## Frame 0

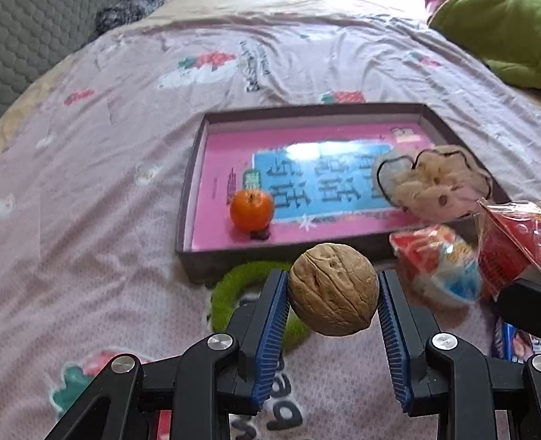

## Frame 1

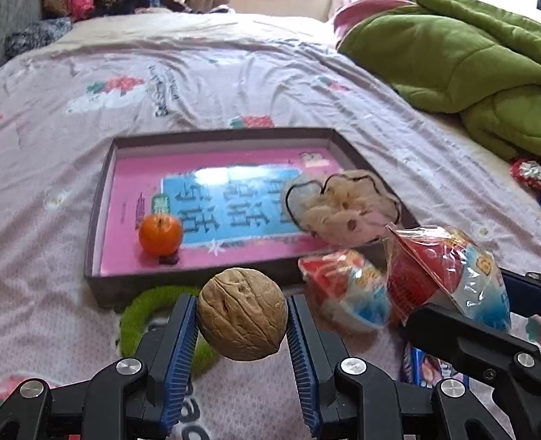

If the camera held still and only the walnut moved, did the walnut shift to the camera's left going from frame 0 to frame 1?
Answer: Yes.
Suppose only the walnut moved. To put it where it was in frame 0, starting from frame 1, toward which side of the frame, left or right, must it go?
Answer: Right.
